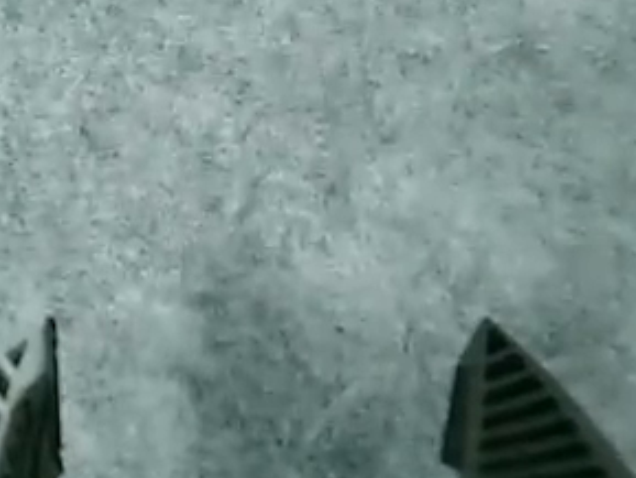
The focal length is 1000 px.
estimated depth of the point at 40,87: 16.2 cm
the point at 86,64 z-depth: 16.4 cm
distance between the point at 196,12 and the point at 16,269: 5.3 cm
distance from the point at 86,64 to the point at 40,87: 0.9 cm
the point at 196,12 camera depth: 16.9 cm
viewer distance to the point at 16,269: 15.8 cm
